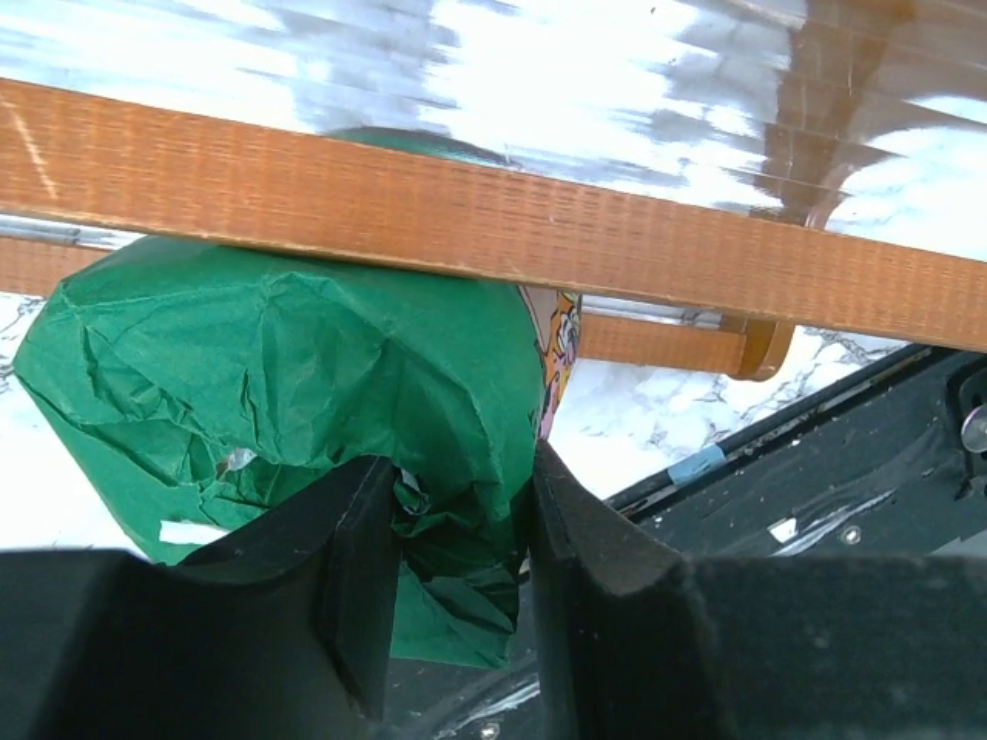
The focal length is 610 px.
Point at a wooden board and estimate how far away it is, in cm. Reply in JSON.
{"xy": [84, 158], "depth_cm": 9.5}
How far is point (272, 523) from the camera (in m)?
0.092
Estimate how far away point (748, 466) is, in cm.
33.3
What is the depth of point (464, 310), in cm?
11.4
